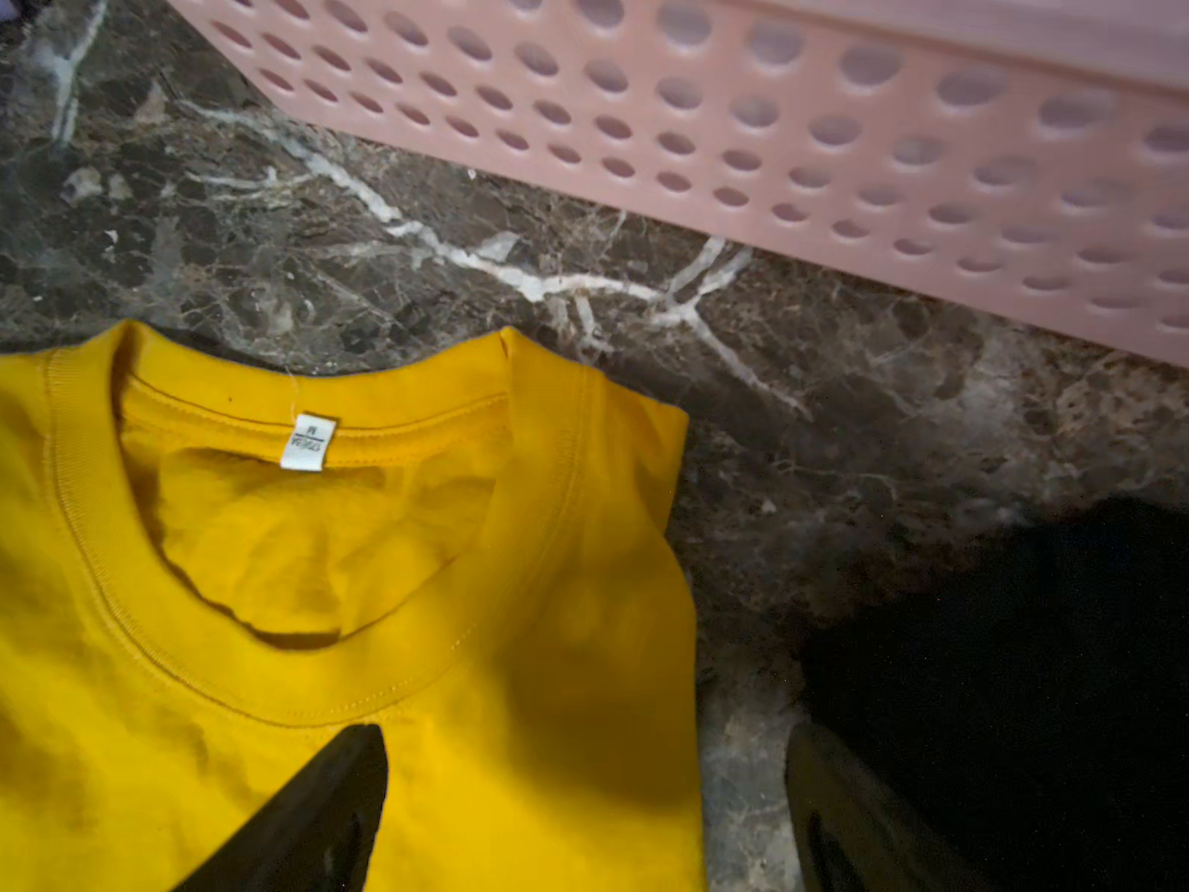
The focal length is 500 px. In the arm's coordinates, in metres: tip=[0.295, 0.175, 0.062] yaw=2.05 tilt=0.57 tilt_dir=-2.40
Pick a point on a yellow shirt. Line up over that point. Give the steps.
Yellow shirt: at (259, 618)
Where the gripper would land: (602, 679)
Offset right in the picture ≈ -0.100 m
Offset up in the picture ≈ 0.011 m
Picture right, in the arm's axes = (cos(yaw), sin(yaw)) = (cos(2.05), sin(2.05)) = (-0.461, 0.887)
Picture up, in the arm's axes = (-sin(yaw), cos(yaw)) = (-0.887, -0.461)
Move = offset right * picture right + offset up * picture up = -0.100 * (-0.461, 0.887) + 0.011 * (-0.887, -0.461) = (0.036, -0.094) m
Target = tip + move = (0.295, 0.175) + (0.036, -0.094) = (0.331, 0.081) m
Length of the move = sqrt(0.036^2 + (-0.094)^2) = 0.101 m
Lined up already (within 0.02 m)? 0.101 >= 0.02, so no
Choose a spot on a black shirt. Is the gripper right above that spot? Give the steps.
Black shirt: at (1069, 655)
Where the gripper would land: (602, 679)
Offset right in the picture ≈ 0.109 m
Offset up in the picture ≈ 0.010 m
Picture right, in the arm's axes = (cos(yaw), sin(yaw)) = (cos(2.05), sin(2.05)) = (-0.461, 0.887)
Picture up, in the arm's axes = (-sin(yaw), cos(yaw)) = (-0.887, -0.461)
Move = offset right * picture right + offset up * picture up = 0.109 * (-0.461, 0.887) + 0.010 * (-0.887, -0.461) = (-0.059, 0.092) m
Target = tip + move = (0.295, 0.175) + (-0.059, 0.092) = (0.236, 0.267) m
Length of the move = sqrt((-0.059)^2 + 0.092^2) = 0.109 m
Lined up (within 0.02 m)? 0.109 >= 0.02, so no
